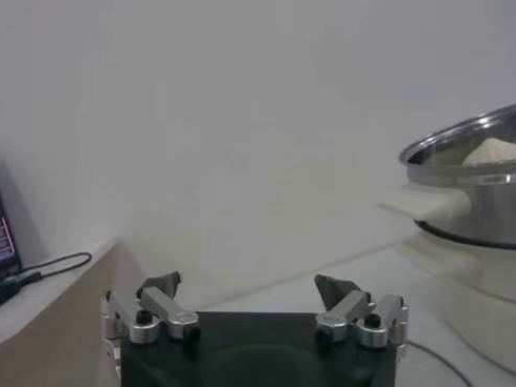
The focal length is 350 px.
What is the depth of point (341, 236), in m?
0.678
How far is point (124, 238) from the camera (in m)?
0.708
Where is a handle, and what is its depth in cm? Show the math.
Position in the image: (429, 203)
Opposite edges: (385, 197), (471, 209)
Apparent size = √((471 − 385)² + (209 − 197)²) = 87 px
Actual size ≈ 8.3 cm
Depth = focal length × actual size / apparent size = 350 × 8.3 / 87 = 33.4 cm
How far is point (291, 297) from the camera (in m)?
0.629
